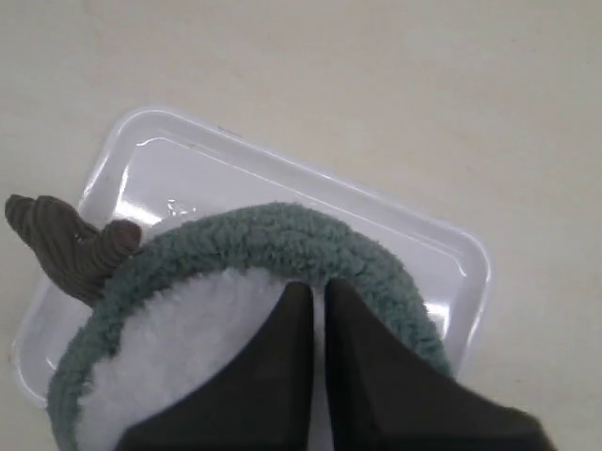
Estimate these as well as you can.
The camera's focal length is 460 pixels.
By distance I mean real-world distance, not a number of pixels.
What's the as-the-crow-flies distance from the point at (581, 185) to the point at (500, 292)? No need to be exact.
4 inches

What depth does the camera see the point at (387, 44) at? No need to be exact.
13 inches

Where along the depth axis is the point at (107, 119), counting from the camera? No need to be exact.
12 inches

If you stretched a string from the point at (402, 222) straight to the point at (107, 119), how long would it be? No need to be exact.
8 inches

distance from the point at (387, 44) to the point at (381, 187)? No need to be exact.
4 inches

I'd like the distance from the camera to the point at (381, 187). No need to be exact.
12 inches

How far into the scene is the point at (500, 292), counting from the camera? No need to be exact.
12 inches

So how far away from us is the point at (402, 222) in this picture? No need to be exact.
12 inches

